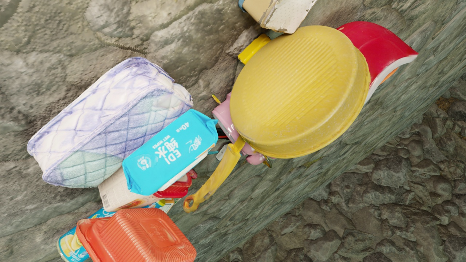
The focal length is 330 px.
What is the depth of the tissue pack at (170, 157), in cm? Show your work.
Edge pixels: (127, 189), (215, 119)
Real span ≈ 15.2 cm
Apparent span = √((215 − 127)² + (189 − 119)²) = 112 px
Distance = focal length × real span ÷ apparent span = 330 × 15.2 ÷ 112 = 44.8 cm
